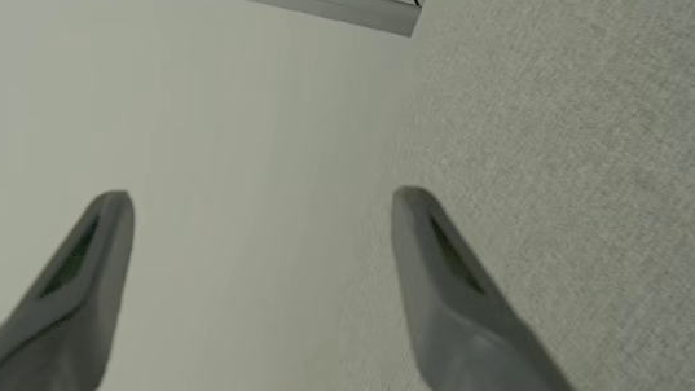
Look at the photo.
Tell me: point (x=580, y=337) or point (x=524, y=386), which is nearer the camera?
Point (x=524, y=386)
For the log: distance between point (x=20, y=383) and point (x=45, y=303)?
Roughly 0.012 m
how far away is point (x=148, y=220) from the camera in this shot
Roughly 0.811 m
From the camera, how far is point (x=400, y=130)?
Roughly 0.399 m
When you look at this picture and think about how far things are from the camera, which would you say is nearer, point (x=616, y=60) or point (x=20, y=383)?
Point (x=20, y=383)
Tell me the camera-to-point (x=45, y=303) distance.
Roughly 0.078 m
